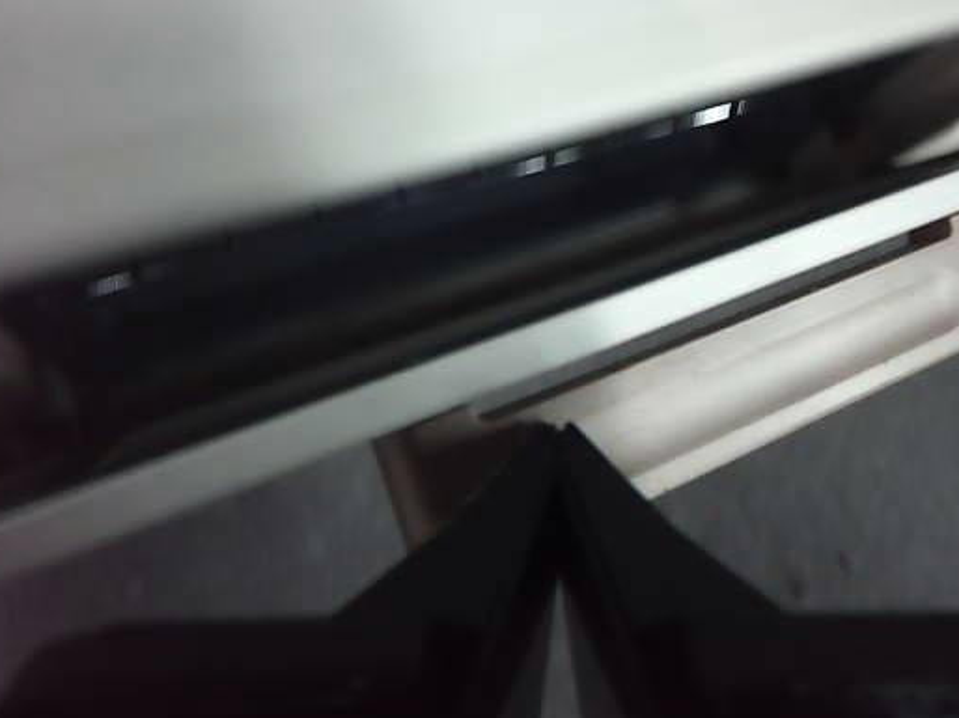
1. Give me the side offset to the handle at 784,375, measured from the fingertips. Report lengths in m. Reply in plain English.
Centering the tool tip on the handle at 784,375 calls for a sideways translation of 0.044 m right.
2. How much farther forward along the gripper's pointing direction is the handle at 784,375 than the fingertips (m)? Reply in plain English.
In the pointing direction, the distance still to close between the jaws and the handle at 784,375 is 0.045 m.
